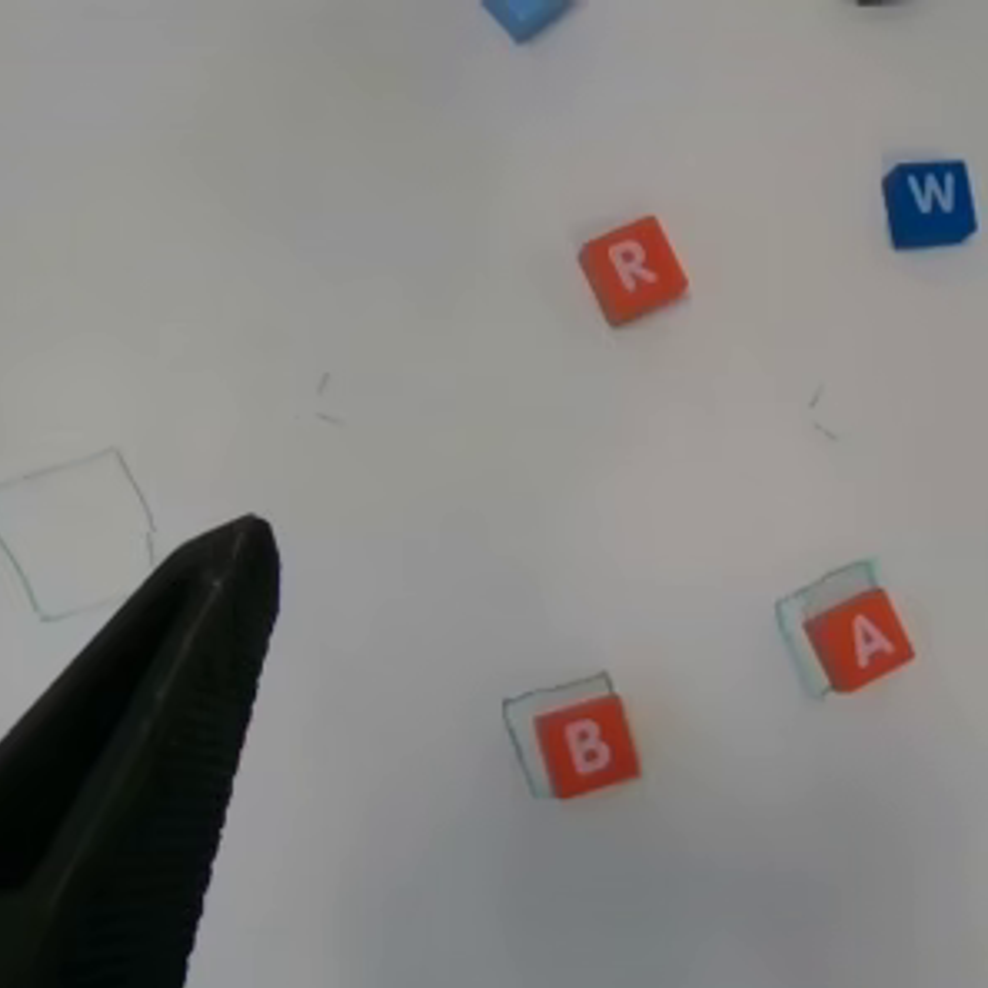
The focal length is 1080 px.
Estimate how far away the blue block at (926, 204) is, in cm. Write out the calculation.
Physical size ~ 3.3 cm
Edge pixels: (890, 209), (973, 198)
Size in the image = sqrt((973 - 890)**2 + (209 - 198)**2) = 84 px
Distance = focal length * physical size / size in the image = 1080 * 3.3 / 84 = 42.4 cm
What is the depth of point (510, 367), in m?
0.393
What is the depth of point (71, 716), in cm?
9.1
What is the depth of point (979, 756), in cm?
41.7
